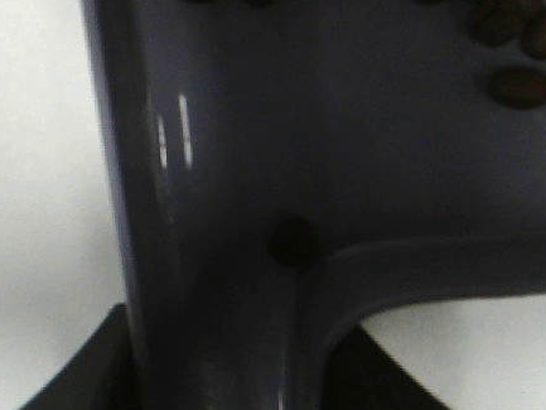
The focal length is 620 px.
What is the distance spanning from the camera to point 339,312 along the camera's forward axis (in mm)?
112

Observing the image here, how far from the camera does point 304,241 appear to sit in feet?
0.38

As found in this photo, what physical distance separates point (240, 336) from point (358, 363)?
2.9 centimetres

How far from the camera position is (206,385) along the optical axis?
118mm

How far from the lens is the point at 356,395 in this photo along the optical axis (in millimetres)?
90

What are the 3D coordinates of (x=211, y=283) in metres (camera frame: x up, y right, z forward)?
(-0.015, -0.011, 0.115)

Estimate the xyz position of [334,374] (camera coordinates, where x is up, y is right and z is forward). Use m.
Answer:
(-0.027, 0.010, 0.100)

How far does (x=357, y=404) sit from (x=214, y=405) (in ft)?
0.13

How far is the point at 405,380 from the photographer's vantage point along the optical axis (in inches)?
3.63

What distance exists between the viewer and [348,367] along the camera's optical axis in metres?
0.10

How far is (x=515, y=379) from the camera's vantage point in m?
0.13

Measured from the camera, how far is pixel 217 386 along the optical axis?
11.8 centimetres

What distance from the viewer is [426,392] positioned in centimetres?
8.7

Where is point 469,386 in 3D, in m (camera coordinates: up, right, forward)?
(-0.036, 0.039, 0.131)
